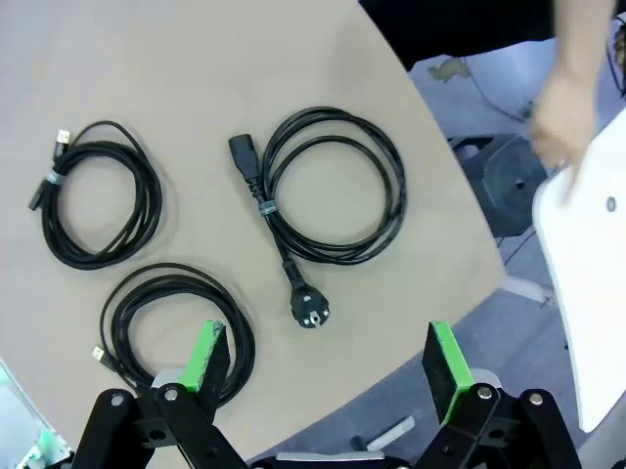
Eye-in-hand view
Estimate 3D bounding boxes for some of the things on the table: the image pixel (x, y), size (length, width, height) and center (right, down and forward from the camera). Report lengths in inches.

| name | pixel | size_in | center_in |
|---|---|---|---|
| coiled black power cable | [143, 223] | [6.0, 5.5, 1.1] | [-8.6, -1.6, 11.7] |
| coiled black power cable | [124, 362] | [6.4, 5.5, 0.8] | [-5.5, 3.9, 12.8] |
| coiled black power cable | [309, 307] | [7.7, 6.3, 1.4] | [1.0, -1.2, 13.4] |

